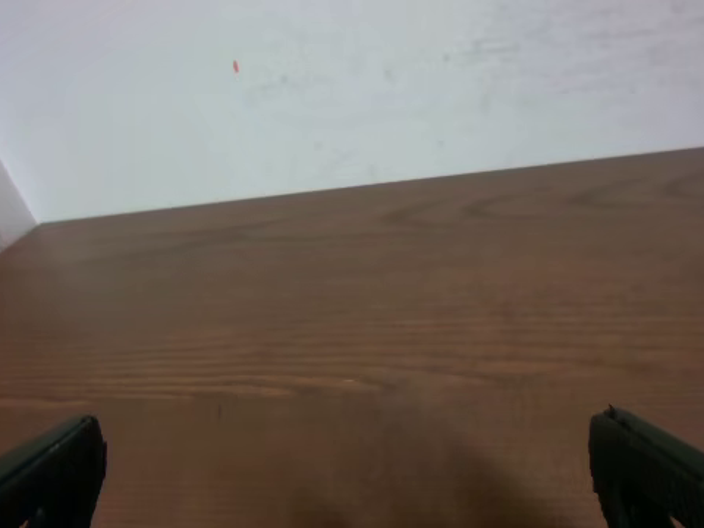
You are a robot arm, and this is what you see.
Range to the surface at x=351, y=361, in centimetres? The camera is 35.0 cm from the surface at x=351, y=361.
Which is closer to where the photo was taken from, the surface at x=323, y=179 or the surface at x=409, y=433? Looks like the surface at x=409, y=433.
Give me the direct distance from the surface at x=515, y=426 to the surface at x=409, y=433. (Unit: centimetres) Around 6.3 cm.
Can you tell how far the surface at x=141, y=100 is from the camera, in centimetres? 56.5 cm from the camera.
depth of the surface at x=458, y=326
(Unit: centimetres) About 36.3 cm.
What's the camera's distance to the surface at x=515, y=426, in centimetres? It's about 28.1 cm away.
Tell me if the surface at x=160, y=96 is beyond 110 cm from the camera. No.
